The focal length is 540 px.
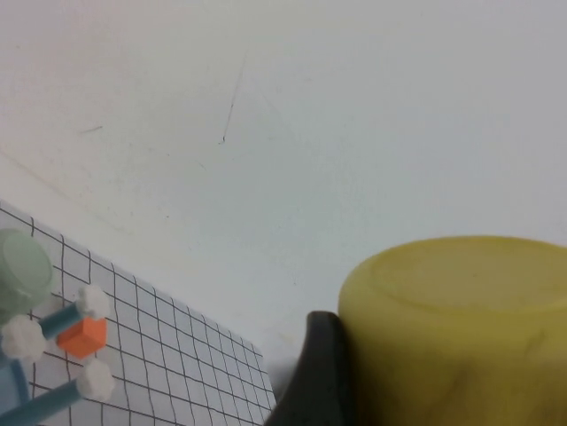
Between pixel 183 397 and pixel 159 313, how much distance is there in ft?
0.460

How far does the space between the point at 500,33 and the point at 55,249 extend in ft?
2.106

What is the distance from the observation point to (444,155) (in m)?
0.834

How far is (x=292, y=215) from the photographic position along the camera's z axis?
33.21 inches

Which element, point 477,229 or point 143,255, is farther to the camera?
point 477,229

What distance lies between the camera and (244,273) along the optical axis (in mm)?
927

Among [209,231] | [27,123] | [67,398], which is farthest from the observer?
[209,231]

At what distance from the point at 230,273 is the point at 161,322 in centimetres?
13.7

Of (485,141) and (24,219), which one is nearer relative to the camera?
(24,219)

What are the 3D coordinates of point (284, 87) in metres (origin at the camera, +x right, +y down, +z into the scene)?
(-0.002, -0.161, 0.660)

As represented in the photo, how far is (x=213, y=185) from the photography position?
750 mm

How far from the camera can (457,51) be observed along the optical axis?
0.693 metres

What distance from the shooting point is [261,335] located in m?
1.104

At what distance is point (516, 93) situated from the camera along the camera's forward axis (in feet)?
2.552

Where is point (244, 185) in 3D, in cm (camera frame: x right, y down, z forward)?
(-6.1, -4.9, 76.6)

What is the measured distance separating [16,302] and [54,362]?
248mm

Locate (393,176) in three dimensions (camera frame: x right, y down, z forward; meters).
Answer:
(0.166, -0.067, 0.837)

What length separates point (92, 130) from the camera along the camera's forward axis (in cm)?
63.0

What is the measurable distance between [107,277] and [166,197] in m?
0.162

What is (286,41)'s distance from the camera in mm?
613

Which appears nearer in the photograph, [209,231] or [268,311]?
[209,231]

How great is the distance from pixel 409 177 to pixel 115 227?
0.450 metres

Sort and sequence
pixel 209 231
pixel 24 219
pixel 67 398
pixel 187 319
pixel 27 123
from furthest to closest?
pixel 187 319
pixel 209 231
pixel 24 219
pixel 27 123
pixel 67 398
